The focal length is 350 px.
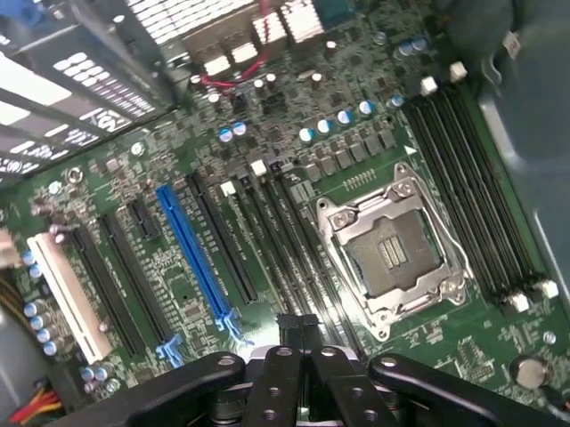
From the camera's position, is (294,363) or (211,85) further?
(211,85)

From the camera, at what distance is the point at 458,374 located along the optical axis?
23.6 centimetres

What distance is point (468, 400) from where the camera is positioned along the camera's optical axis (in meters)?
0.08

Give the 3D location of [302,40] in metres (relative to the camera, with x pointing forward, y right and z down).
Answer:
(0.195, 0.010, -0.099)

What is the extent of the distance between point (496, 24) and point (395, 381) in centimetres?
19.5

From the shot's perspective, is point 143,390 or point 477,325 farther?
point 477,325

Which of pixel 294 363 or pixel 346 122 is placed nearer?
pixel 294 363

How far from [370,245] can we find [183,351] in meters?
0.14

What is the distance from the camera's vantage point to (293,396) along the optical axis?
0.267ft

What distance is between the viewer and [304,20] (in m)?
0.19

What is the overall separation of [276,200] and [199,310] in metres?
0.09

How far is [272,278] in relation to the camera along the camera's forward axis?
0.23 metres

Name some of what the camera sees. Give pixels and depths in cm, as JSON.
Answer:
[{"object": "processor socket", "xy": [393, 257], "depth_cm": 22.9}]

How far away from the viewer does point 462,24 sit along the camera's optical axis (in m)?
0.21

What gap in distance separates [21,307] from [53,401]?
0.210 ft

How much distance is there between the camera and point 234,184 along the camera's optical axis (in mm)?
224

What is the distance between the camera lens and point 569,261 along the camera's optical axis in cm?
22.0

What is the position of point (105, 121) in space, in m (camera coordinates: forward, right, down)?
(0.196, -0.101, -0.054)
